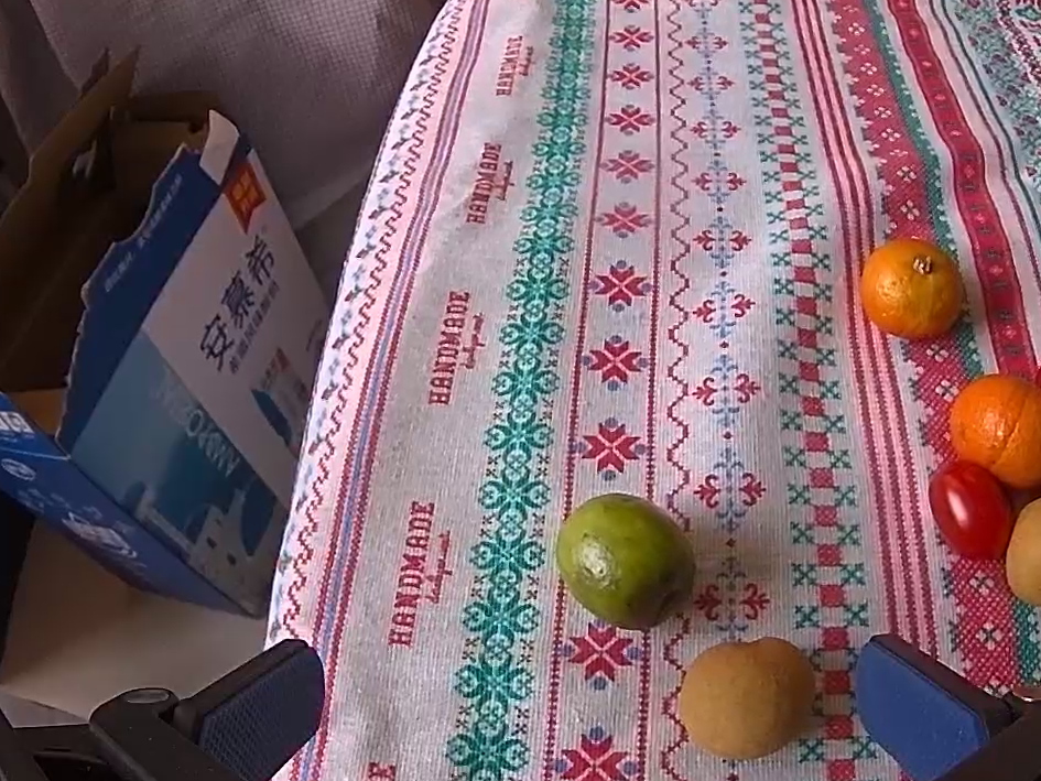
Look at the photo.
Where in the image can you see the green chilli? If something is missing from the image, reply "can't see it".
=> can't see it
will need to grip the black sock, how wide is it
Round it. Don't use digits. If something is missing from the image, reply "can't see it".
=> can't see it
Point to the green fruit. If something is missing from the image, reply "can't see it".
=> (622, 560)
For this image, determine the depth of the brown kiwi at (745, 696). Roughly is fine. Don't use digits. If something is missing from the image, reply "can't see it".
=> One hundred sixty-three millimetres
